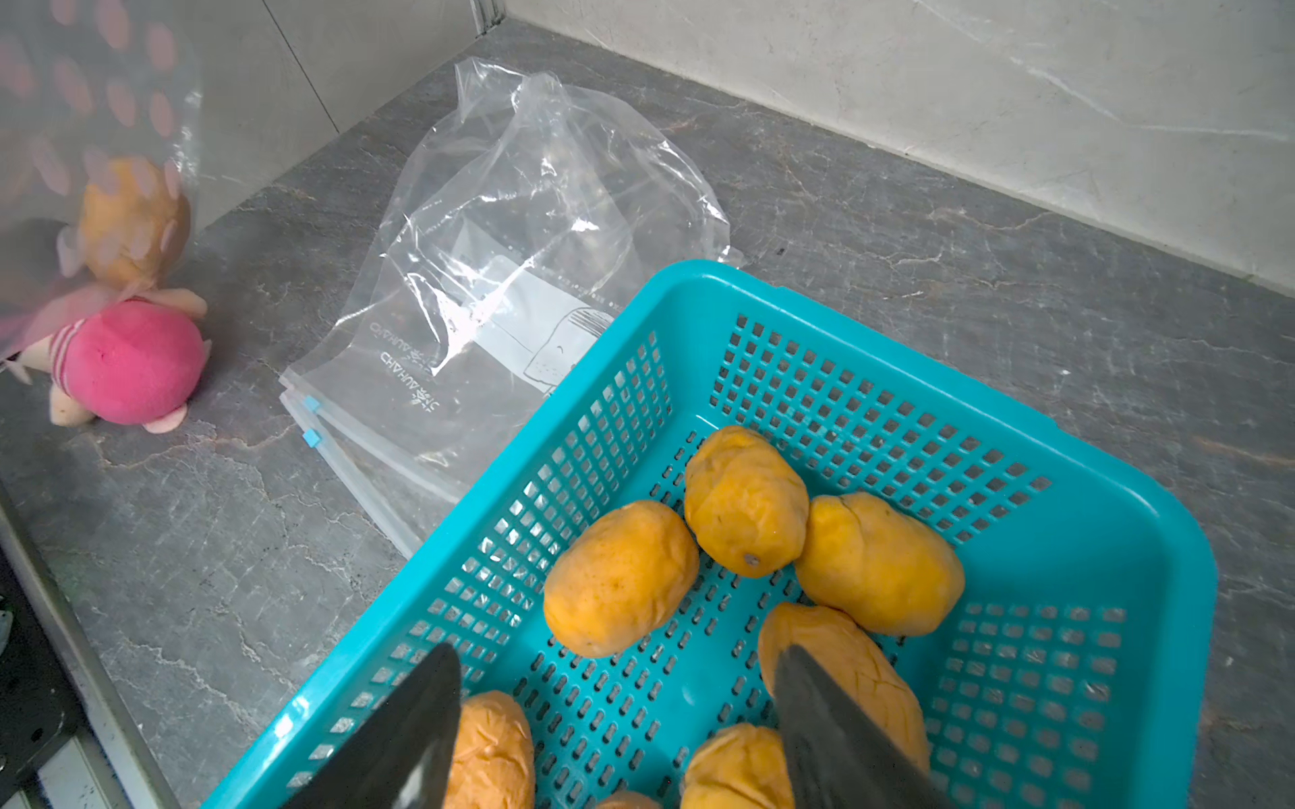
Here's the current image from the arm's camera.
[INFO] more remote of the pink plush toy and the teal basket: pink plush toy
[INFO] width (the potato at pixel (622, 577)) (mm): 61
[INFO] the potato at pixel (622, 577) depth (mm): 231
